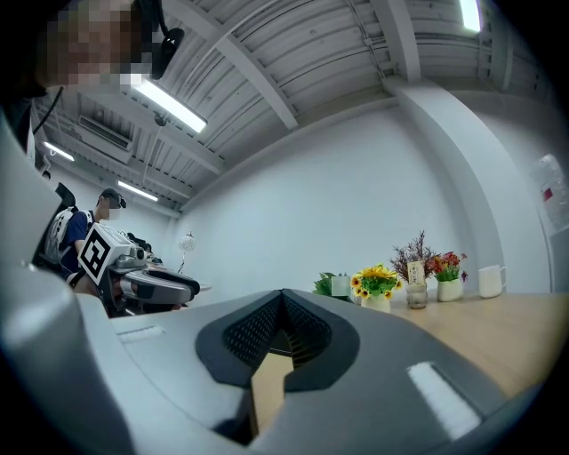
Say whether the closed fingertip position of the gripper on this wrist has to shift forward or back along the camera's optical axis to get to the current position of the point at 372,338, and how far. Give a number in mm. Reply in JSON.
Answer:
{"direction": "back", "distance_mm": 66}

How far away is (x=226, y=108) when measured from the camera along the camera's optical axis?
1.513m

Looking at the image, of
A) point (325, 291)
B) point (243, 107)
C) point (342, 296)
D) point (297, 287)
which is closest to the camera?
point (342, 296)

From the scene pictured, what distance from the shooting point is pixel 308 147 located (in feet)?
4.788

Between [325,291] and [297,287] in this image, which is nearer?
[325,291]

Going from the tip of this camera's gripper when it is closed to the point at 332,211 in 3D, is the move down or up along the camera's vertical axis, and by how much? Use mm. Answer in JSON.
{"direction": "up", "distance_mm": 175}

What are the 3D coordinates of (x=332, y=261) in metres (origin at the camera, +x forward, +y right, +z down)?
(0.968, 0.369, 0.276)

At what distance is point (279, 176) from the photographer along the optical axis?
1587 mm

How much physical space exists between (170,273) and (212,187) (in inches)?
120.45

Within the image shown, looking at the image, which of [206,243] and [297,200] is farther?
[206,243]

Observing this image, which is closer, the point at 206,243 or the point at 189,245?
the point at 189,245

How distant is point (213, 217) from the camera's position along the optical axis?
2.252 metres

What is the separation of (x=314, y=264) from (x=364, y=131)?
1428mm

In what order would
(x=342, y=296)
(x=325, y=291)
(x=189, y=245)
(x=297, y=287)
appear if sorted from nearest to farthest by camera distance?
(x=342, y=296) → (x=325, y=291) → (x=189, y=245) → (x=297, y=287)

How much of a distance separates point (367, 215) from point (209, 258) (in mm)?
2194

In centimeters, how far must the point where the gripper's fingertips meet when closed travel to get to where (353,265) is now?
94.5

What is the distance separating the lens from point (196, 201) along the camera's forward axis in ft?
10.254

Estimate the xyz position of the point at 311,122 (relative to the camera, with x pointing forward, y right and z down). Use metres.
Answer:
(1.433, 0.344, -1.308)

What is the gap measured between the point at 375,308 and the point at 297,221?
0.984m

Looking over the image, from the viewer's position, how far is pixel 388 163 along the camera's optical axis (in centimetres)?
90.6

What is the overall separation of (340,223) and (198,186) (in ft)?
11.993

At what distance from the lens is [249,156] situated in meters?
1.991

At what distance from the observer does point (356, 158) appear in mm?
1084

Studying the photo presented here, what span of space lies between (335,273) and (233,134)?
2516 millimetres

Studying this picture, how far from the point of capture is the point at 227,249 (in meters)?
1.755

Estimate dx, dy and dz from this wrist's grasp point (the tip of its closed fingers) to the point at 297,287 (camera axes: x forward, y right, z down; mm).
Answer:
(952, 116, 465)

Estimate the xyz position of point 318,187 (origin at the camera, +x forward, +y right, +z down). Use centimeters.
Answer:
(122.8, 32.6, -35.8)
